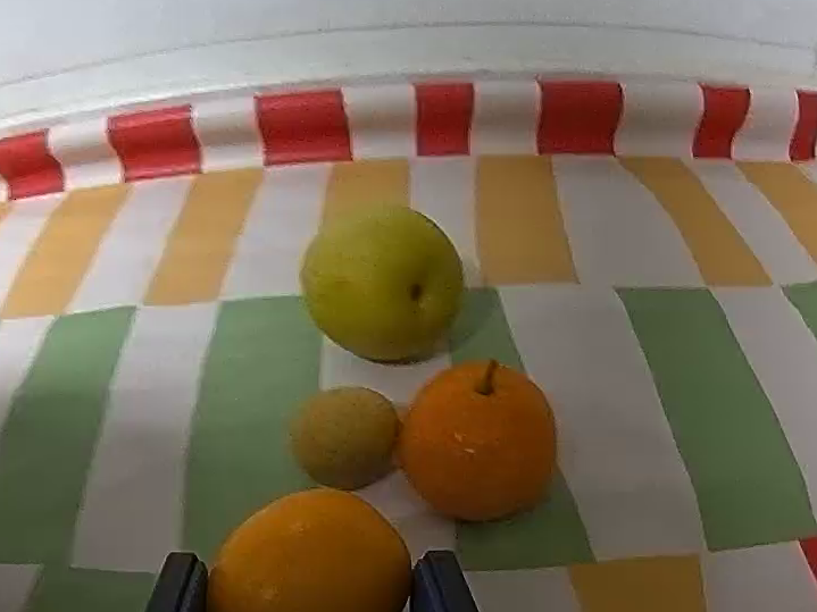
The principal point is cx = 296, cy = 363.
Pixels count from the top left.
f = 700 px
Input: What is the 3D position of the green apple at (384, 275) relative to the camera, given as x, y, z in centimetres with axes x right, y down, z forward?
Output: (2.2, -3.1, 20.0)
